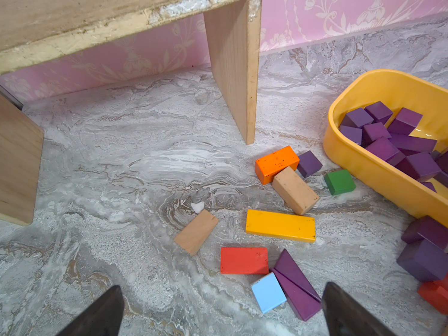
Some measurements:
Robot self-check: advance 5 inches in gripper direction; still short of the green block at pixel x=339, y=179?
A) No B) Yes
B
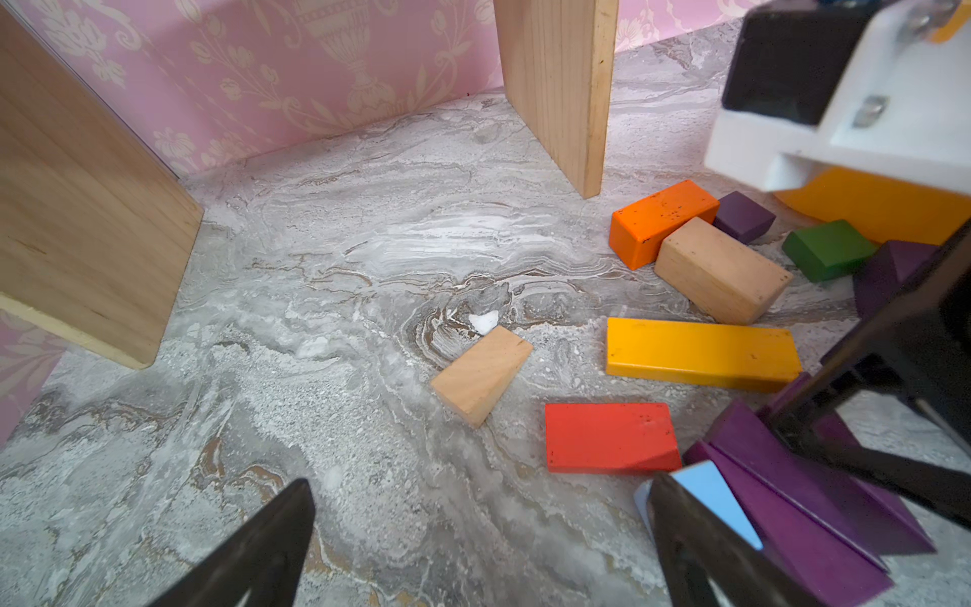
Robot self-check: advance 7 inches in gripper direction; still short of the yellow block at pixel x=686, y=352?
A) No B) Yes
A
